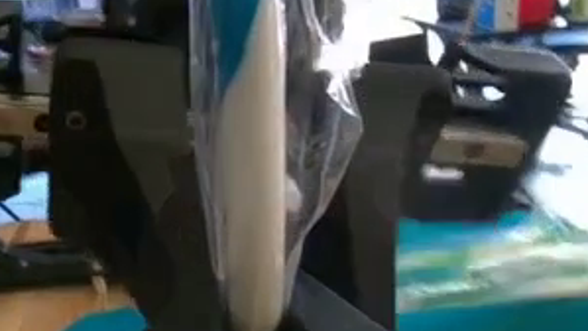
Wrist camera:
The wrapped toothbrush at (x=238, y=121) — depth in inches? Return JSON.
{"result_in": 3.4}
Work out how far the surface at (x=272, y=233) is from the camera's viewpoint. Answer in inches. Return JSON.
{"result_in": 3.5}
Can you see whether the surface at (x=81, y=308) or the surface at (x=486, y=91) is farther from the camera? Return JSON.
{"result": "surface at (x=81, y=308)"}
Report the depth value at the surface at (x=164, y=148). Answer in inches. Return JSON.
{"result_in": 5.5}
I want to know how far the surface at (x=537, y=316) is from the camera. Answer in inches. Return JSON.
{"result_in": 16.3}
